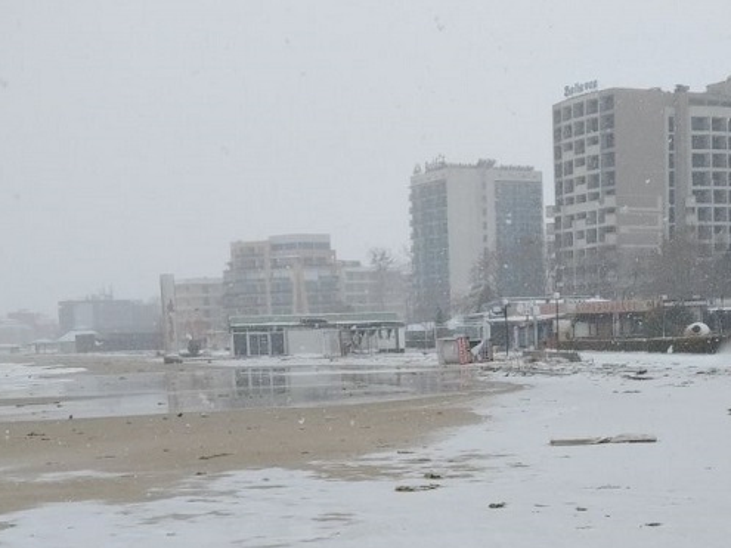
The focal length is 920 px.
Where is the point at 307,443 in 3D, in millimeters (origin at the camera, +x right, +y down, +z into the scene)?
(-1138, 3375, 18324)

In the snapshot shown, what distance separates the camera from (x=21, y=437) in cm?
2265

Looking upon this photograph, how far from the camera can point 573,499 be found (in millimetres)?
10213

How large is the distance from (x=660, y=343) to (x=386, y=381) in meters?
14.4

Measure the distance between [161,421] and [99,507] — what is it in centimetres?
1435

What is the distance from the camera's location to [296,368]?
6133cm

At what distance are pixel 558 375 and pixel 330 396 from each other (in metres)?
10.3

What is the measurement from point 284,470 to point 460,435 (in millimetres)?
5297

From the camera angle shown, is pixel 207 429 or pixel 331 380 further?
pixel 331 380

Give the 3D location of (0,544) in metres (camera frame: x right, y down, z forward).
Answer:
(-3.70, 2.75, 9.54)

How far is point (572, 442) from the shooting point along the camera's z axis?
51.2 feet

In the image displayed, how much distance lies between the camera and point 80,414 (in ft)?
98.3

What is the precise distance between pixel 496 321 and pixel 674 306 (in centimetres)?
1763

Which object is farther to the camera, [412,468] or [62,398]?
[62,398]

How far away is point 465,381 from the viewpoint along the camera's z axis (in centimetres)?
3841

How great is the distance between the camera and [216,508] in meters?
11.0

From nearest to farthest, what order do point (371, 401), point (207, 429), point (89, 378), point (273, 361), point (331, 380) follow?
point (207, 429), point (371, 401), point (331, 380), point (89, 378), point (273, 361)

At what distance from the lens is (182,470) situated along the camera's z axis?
15053 mm

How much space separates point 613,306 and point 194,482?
56522 millimetres

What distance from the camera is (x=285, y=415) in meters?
26.0

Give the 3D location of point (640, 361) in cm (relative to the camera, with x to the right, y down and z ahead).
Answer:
(1300, 413, 4284)

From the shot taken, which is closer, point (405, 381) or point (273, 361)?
point (405, 381)

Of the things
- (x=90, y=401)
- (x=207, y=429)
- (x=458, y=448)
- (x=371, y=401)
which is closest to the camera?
(x=458, y=448)
